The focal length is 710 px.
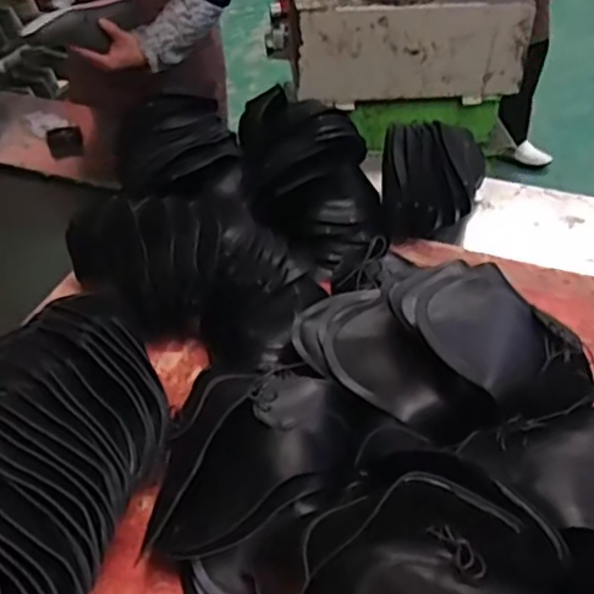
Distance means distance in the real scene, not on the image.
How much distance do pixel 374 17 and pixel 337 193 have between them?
16.58 inches

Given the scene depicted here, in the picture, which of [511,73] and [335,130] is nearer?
[335,130]

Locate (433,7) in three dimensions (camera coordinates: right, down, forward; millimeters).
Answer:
(250, -530, 1303)

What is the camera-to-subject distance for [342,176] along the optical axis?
3.625 ft

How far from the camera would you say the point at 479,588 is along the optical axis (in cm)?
52.9

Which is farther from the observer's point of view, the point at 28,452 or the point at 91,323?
the point at 91,323

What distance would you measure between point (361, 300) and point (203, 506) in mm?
301

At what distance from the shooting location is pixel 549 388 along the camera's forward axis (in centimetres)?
73.7

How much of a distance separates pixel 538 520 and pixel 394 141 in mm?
699

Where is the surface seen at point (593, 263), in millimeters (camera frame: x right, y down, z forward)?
(481, -55, 1141)

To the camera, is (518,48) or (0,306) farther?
(518,48)

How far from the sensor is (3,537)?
61.5 cm

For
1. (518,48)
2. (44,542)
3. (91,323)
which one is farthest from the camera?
(518,48)

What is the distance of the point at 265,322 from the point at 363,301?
131 mm

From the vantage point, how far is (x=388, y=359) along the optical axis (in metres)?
0.77

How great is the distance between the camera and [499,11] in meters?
1.33

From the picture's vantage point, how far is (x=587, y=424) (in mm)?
714

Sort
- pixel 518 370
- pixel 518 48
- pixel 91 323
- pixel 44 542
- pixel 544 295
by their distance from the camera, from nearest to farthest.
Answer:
pixel 44 542
pixel 518 370
pixel 91 323
pixel 544 295
pixel 518 48

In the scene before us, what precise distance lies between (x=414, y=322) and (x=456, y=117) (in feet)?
2.81

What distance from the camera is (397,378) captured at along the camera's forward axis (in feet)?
2.48

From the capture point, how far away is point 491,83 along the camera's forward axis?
4.624 ft

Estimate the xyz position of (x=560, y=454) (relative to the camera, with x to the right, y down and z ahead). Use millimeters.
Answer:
(256, 153, 685)

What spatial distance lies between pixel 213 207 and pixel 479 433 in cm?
47.0
